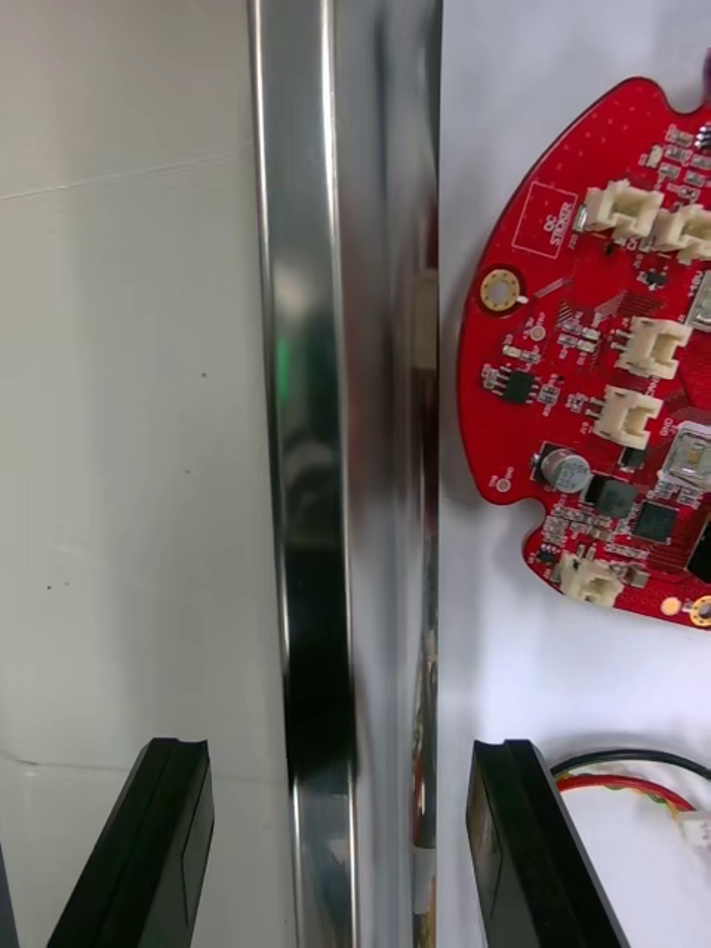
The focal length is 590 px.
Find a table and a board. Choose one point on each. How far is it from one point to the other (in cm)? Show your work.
Table: pixel (134, 371), depth ~ 11.6 cm
Board: pixel (609, 385), depth ~ 9.2 cm
Difference across the image ~ 8.4 cm
Depth difference = 11.6 - 9.2 = 2.4 cm
Total distance = sqrt(difference across the image**2 + depth difference**2) = sqrt(8.4**2 + 2.4**2) = 8.7 cm
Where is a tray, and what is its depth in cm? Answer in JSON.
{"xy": [317, 371], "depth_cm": 7.9}
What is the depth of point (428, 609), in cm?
11.5
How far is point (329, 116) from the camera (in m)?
0.073
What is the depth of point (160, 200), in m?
0.108
